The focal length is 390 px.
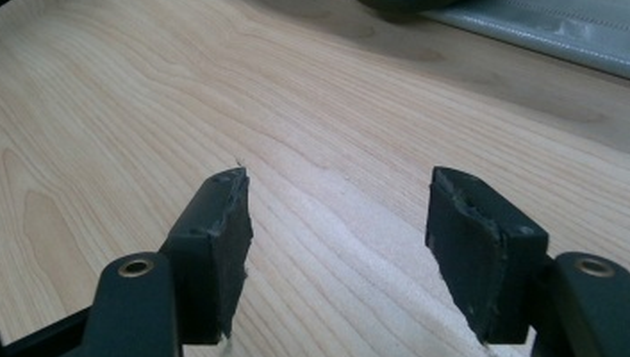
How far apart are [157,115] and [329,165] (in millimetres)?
129

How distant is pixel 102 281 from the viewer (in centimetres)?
6.5

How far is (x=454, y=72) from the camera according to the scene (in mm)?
213

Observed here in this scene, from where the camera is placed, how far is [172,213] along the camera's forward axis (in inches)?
8.09

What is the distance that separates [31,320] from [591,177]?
0.268 m

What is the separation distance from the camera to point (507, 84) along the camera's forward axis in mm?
199

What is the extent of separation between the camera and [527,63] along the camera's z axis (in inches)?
8.03

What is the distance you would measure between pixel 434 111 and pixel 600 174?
76 millimetres

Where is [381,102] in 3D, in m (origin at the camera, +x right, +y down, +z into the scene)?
(0.036, -0.042, 0.214)

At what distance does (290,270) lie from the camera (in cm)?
17.2

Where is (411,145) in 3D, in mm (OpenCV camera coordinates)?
(48, -16, 193)

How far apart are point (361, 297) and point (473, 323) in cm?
8.1

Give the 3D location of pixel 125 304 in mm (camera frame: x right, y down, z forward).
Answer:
(-30, 20, 60)

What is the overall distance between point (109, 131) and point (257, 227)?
0.466 ft

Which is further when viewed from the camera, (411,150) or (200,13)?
(200,13)

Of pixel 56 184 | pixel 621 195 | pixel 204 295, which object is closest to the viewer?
pixel 204 295

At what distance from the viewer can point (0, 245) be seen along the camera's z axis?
0.733 feet

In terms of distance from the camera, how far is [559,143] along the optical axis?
0.572ft

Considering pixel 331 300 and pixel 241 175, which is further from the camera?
pixel 331 300

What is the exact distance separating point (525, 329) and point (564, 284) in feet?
0.052

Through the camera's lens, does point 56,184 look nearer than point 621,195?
No

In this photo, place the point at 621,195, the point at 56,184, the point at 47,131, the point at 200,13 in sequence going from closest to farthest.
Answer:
the point at 621,195 → the point at 56,184 → the point at 47,131 → the point at 200,13

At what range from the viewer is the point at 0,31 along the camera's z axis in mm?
393
